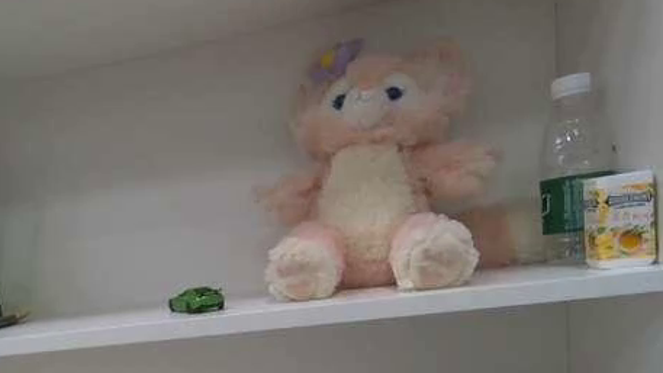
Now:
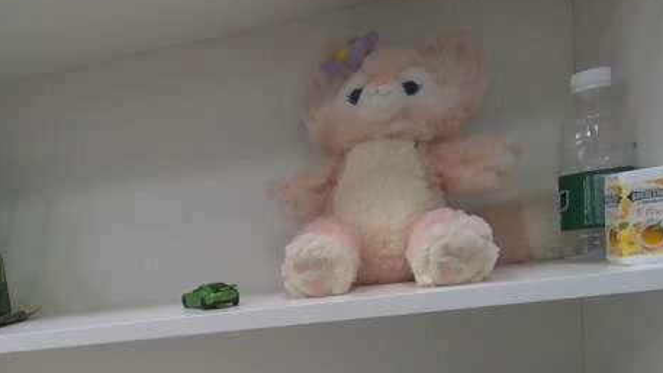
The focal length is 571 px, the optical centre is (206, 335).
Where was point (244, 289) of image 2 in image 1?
[230, 293]
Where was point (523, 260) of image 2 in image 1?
[506, 264]
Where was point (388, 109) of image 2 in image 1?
[371, 114]
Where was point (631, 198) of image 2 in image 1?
[608, 202]
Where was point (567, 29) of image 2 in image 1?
[550, 35]
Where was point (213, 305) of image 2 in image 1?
[199, 309]
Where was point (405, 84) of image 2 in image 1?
[388, 90]
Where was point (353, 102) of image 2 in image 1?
[337, 107]
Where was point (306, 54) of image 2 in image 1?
[293, 59]
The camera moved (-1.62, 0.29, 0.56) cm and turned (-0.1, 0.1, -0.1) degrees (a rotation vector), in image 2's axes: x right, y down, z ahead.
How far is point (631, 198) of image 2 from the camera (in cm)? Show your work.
Match in image 1: (608, 202)
Lens distortion: small
Without the rotation = (608, 202) rotated by (0.1, -0.1, 0.1) degrees = (607, 202)
Shift in x = 607 - 631 = -24 px
Pixels from centre = 607 - 206 = 401 px
Depth = (focal length * move right - pixels from centre * move ahead) / shift = (571 * (-1.62) - 401 * 0.56) / (-24) = (-925.02 - 224.56) / (-24) = -1149.58 / (-24) = 47.9 cm
